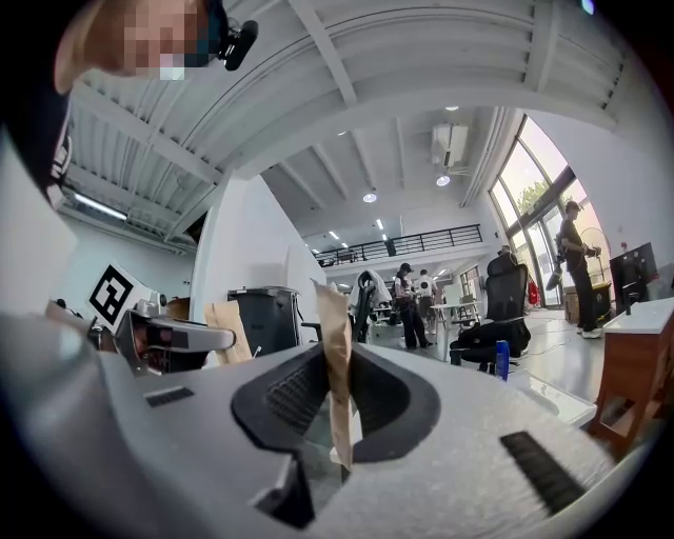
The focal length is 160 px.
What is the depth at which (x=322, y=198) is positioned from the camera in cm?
652.9

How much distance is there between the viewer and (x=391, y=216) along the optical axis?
6141mm

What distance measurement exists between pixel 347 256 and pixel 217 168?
5.772 m

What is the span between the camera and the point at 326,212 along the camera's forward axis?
7.206 meters

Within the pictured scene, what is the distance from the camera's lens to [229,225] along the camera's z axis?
1.383 m

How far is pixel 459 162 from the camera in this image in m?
3.888

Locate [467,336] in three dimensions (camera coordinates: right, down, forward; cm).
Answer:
(107.9, 60.1, 105.4)

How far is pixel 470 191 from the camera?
4.099 m

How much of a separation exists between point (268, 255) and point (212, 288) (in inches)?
71.39

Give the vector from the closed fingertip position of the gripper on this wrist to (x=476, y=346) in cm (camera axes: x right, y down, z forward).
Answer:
(111.8, 60.8, 84.9)

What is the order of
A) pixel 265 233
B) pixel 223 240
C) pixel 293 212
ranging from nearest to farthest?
pixel 223 240, pixel 265 233, pixel 293 212

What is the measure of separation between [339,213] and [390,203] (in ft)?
7.375

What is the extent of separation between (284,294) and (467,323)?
173.7 centimetres

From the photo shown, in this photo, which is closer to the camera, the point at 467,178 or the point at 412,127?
the point at 412,127

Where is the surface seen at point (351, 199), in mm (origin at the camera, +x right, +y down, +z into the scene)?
(546, -2942, 6771)

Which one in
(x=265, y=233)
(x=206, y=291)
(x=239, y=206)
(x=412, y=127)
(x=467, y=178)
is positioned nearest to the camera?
(x=206, y=291)

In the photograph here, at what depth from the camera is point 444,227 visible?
524.3 centimetres

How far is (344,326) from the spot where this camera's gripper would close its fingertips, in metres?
0.032

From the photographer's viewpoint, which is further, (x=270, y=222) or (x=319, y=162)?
(x=319, y=162)

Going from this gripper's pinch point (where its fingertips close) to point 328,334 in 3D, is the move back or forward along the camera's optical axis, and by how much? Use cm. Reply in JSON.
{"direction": "back", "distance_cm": 2.0}

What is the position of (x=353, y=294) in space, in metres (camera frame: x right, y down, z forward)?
(0.120, 0.244, 1.308)

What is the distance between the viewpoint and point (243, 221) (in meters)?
2.466

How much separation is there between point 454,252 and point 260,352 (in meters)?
6.083

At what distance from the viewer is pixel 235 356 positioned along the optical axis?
0.165 m

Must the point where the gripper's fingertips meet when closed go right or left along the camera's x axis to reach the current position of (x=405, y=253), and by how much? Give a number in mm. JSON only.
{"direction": "right", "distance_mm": 2497}

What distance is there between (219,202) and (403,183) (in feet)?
20.965
